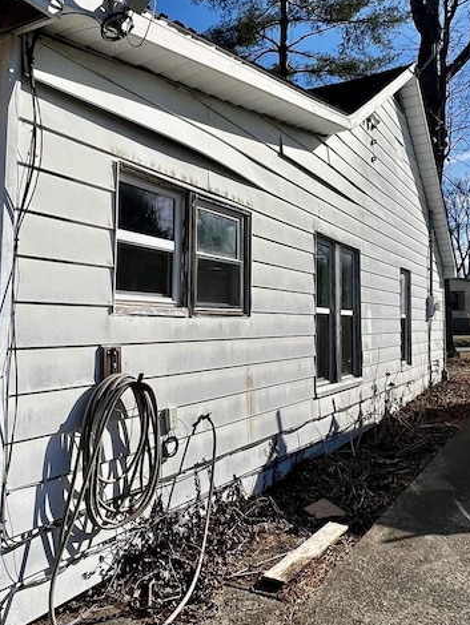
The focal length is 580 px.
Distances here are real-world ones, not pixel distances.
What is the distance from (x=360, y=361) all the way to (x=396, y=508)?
2601 mm

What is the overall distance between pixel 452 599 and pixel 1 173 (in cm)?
315

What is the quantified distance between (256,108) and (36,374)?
2.94 m

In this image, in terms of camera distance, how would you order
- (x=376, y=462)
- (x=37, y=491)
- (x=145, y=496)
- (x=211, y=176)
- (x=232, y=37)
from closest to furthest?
(x=37, y=491)
(x=145, y=496)
(x=211, y=176)
(x=376, y=462)
(x=232, y=37)

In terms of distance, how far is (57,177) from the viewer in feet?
9.22

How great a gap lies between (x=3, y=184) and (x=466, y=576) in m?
3.31

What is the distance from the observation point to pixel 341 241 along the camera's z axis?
6502mm

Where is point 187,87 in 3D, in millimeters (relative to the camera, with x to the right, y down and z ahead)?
(-321, -1506, 3818)

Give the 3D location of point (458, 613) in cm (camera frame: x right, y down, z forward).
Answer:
(114, 153, 307)

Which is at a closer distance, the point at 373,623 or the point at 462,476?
the point at 373,623

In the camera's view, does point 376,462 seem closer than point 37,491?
No

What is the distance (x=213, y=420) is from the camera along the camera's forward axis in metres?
4.09

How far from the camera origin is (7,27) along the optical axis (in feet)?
8.36

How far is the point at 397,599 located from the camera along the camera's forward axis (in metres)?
3.23

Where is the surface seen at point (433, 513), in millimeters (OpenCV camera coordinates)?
(1497, 1520, 4526)

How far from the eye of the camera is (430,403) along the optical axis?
9508 millimetres

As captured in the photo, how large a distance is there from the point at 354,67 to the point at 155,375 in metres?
11.8

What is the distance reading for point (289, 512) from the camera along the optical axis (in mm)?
4494

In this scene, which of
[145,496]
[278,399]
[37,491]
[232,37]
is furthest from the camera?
[232,37]

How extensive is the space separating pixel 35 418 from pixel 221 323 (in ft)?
5.70

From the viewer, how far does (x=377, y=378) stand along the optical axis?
767 cm

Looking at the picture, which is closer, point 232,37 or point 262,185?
point 262,185

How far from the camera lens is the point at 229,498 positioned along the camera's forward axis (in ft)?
14.0
